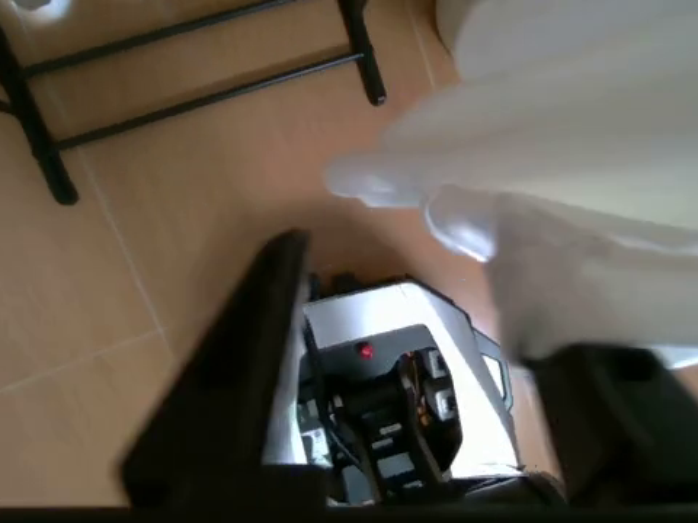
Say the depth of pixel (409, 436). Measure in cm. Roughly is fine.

I'd say 98 centimetres.

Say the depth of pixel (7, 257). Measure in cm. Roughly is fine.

I'd say 109 centimetres.

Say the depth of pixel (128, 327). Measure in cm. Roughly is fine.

I'd say 114 centimetres.

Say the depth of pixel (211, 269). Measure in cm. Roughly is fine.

I'd say 115 centimetres.

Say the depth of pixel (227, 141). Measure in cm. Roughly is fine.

I'd say 113 centimetres.

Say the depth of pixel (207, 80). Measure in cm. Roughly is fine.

I'd say 110 centimetres.

